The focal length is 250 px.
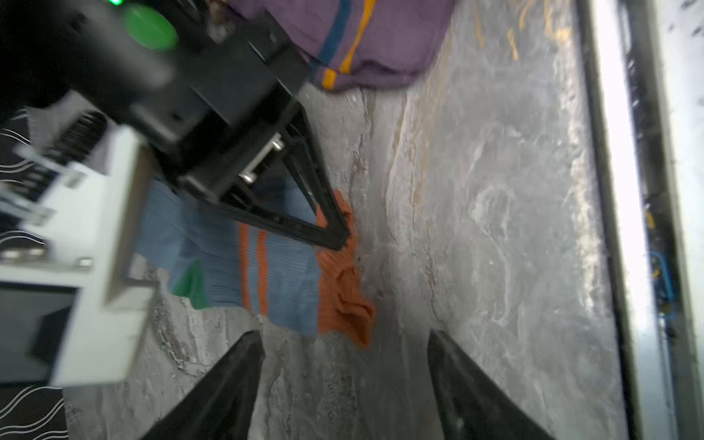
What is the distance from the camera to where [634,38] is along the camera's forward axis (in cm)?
10.2

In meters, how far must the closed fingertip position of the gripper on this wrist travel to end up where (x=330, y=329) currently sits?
0.065

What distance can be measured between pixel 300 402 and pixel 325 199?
156mm

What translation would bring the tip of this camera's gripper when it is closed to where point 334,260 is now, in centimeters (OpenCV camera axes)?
(-0.6, -2.0, 5.8)

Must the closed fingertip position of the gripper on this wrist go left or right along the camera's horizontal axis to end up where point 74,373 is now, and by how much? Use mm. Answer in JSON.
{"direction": "left", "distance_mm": 87}

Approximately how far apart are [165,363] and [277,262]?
0.215 metres

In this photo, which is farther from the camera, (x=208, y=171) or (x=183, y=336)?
(x=183, y=336)

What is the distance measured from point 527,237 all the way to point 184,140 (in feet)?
0.502

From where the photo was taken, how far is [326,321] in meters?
0.155

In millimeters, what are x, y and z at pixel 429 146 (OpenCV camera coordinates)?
(47, -32, 141)

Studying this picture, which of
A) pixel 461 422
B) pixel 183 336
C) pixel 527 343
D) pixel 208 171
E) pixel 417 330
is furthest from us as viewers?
pixel 183 336

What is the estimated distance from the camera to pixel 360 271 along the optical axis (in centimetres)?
16.3

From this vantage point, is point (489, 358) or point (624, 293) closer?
point (624, 293)

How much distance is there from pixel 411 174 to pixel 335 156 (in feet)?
0.173

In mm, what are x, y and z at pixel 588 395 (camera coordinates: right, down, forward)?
(113, 82, 116)

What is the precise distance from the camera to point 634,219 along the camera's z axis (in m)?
0.105

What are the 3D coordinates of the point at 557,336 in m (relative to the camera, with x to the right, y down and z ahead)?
(0.102, 0.059, 0.120)

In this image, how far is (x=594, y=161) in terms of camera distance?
0.110 meters

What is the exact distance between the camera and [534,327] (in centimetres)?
12.3

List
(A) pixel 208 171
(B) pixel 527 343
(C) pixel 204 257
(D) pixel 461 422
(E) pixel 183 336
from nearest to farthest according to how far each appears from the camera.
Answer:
(D) pixel 461 422 < (A) pixel 208 171 < (B) pixel 527 343 < (C) pixel 204 257 < (E) pixel 183 336

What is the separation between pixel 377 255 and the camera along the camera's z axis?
158mm

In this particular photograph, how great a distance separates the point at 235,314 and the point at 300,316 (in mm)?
82

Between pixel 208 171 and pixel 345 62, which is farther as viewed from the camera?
pixel 345 62

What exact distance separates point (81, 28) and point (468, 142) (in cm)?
16.7

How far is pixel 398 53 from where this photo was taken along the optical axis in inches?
5.61

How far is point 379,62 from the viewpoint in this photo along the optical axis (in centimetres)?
14.3

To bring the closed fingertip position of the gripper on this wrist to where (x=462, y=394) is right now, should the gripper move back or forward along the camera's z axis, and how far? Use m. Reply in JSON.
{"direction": "back", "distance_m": 0.025}
